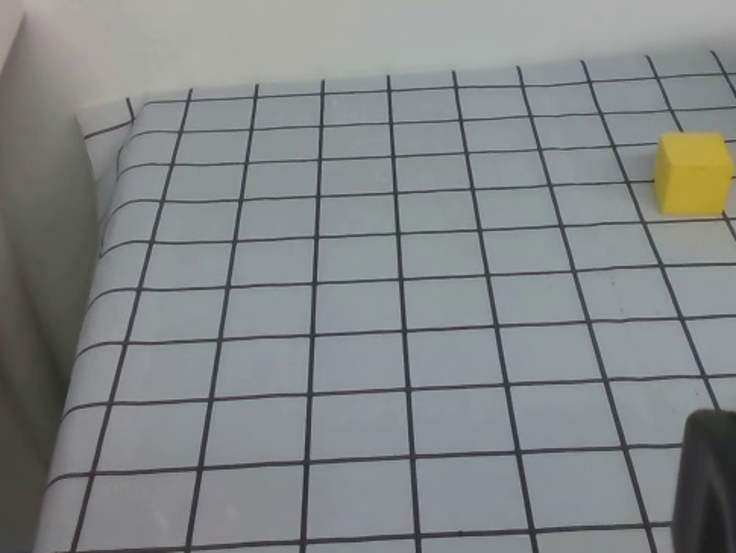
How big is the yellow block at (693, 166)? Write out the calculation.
True size ~ 5.1 cm
Opposite edges: (693, 132), (693, 213)
Size in pixels = 213 - 132 = 81 px
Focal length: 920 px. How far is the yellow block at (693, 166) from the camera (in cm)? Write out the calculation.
Distance = focal length * true size / size in pixels = 920 * 5.1 / 81 = 57.9 cm
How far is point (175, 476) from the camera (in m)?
0.442
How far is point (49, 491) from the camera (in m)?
0.440
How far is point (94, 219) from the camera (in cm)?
81.5
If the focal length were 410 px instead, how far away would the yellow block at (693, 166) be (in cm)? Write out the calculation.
Distance = focal length * true size / size in pixels = 410 * 5.1 / 81 = 25.8 cm
